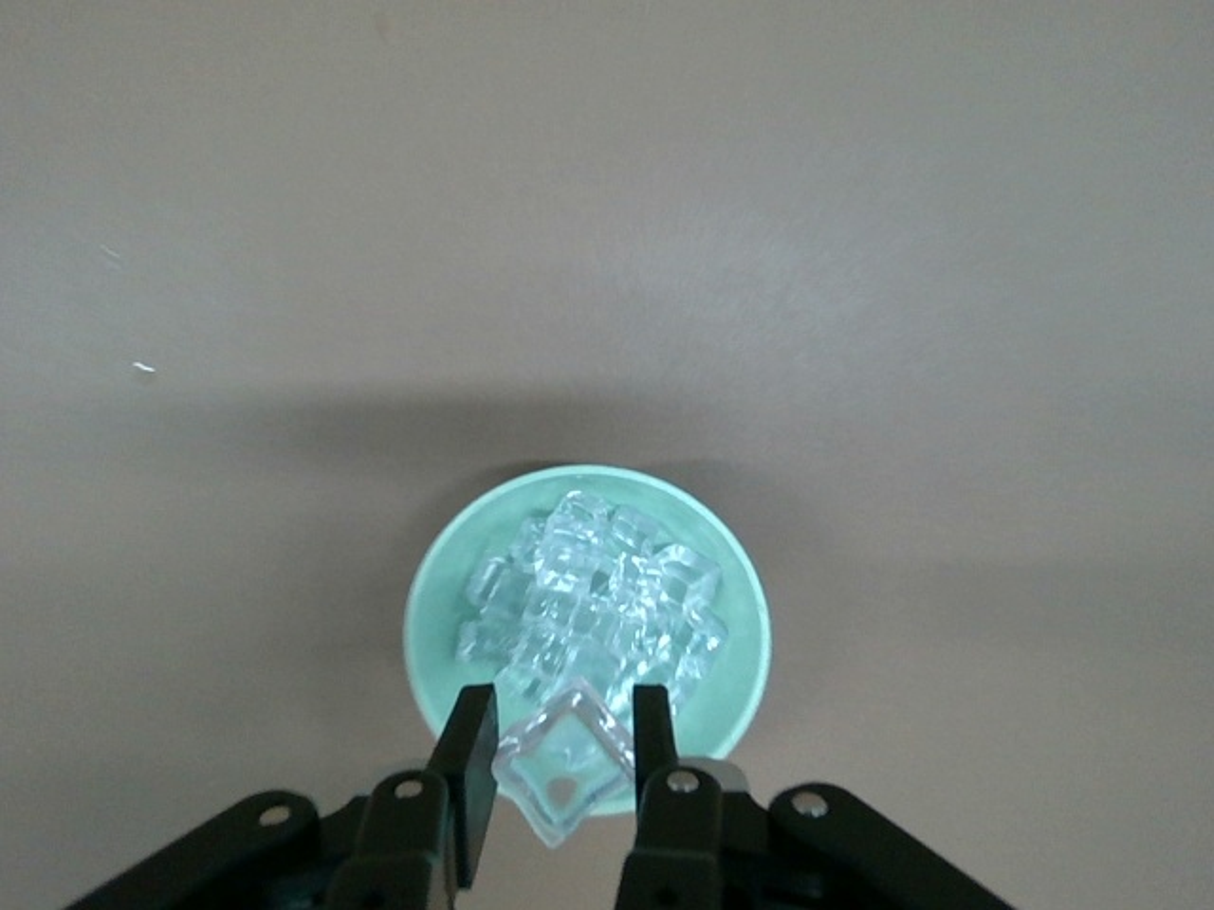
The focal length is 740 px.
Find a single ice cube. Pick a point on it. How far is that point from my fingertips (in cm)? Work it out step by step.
Where the fingertips would meet: pixel (563, 725), depth ≈ 16.4 cm
Single ice cube: pixel (562, 763), depth ≈ 18.6 cm
Forward = object depth - fingertip depth = 18.6 - 16.4 = 2.2 cm
Right of the fingertips ≈ -0.2 cm
Down from the fingertips ≈ 1.8 cm
Total distance = √(forward² + right² + down²) = √(2.2² + (-0.2)² + 1.8²) = 2.8 cm
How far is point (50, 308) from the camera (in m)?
0.31
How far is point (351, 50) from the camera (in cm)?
29.3
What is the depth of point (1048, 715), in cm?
32.5
